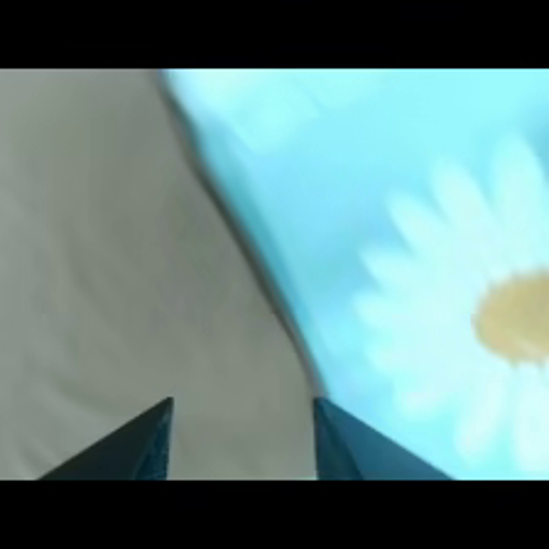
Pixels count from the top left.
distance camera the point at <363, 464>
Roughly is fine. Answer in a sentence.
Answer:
The distance between the lens and the point at <363, 464> is 143 mm.
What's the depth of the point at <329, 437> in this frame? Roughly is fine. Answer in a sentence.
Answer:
The point at <329, 437> appears at a camera distance of 173 mm.
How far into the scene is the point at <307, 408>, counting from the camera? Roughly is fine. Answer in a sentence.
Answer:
The depth of the point at <307, 408> is 282 mm.
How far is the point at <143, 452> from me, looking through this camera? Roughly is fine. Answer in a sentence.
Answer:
The point at <143, 452> lies at roughly 151 mm from the camera.
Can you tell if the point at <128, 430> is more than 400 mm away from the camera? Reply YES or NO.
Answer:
NO
